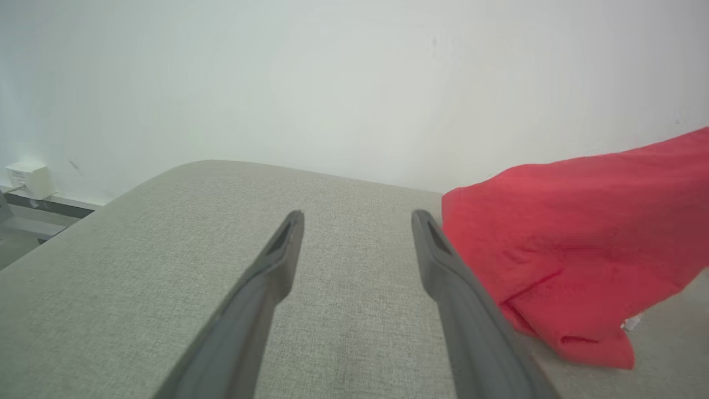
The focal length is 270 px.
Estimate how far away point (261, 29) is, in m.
0.512
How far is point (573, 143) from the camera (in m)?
0.560
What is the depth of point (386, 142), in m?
0.588
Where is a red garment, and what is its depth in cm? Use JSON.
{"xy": [577, 233], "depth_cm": 20.9}
